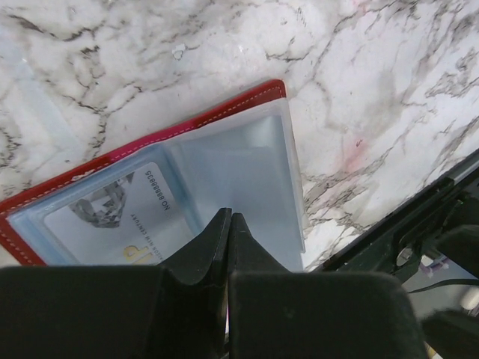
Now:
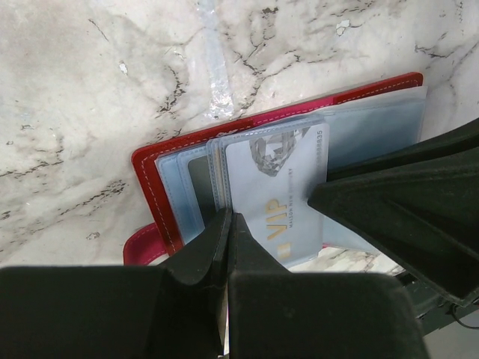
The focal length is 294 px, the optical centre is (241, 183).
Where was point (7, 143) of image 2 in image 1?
out of view
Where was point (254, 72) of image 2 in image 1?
[94, 111]
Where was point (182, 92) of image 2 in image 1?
[17, 145]
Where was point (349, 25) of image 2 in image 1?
[186, 48]
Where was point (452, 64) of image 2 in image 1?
[311, 64]
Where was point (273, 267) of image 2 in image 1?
on the gripper
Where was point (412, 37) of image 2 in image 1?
[259, 46]
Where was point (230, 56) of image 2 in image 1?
[61, 101]
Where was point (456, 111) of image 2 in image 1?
[331, 104]
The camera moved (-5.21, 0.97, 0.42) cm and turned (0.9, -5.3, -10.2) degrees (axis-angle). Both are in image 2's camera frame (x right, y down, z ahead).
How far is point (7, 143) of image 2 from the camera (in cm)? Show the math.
Same point in image 1: out of view, so can't triangulate
Depth by eye ≈ 11.0 cm
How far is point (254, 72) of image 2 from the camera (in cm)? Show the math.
Same point in image 1: (94, 111)
Lens distortion: small
Without the rotation = (94, 111) rotated by (-0.9, 5.3, 10.2) degrees = (141, 97)
Disparity in x = 141 − 254 = -113 px
Pixels from centre = 141 − 241 = -100 px
Depth = (focal length × move right − pixels from centre × move ahead) / disparity = (294 × (-5.21) − (-100) × 0.42) / (-113) = (-1531.74 − (-42)) / (-113) = -1489.74 / (-113) = 13.2 cm
